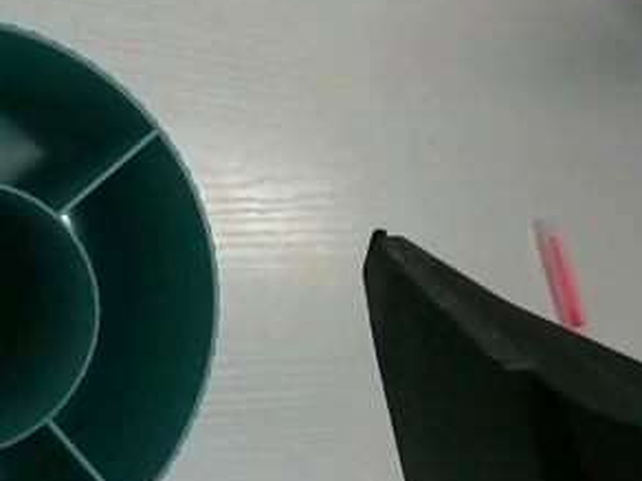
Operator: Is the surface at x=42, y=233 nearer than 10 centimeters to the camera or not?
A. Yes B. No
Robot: B.
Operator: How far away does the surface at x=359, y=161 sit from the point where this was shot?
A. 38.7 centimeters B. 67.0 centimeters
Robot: A.
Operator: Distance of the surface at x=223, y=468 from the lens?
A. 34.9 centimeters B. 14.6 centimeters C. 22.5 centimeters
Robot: A.
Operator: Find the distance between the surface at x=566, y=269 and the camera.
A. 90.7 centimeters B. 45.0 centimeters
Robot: B.
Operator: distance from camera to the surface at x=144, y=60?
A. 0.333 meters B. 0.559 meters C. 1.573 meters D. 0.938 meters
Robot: A.
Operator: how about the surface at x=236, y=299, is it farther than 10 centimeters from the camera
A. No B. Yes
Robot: B.
